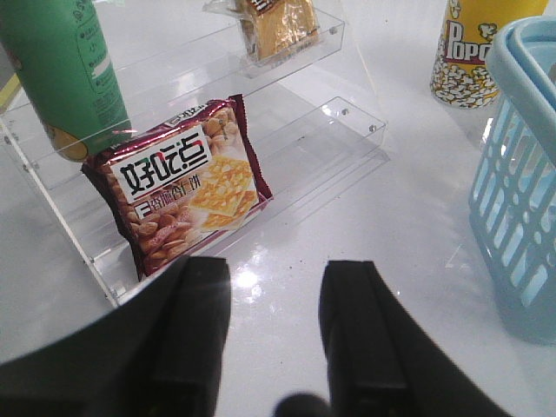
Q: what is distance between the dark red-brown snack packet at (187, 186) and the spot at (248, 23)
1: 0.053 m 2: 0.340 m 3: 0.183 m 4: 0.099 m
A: 3
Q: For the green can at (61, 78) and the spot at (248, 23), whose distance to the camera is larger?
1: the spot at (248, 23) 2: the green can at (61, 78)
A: 1
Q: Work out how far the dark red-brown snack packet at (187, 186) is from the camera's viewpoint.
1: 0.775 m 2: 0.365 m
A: 2
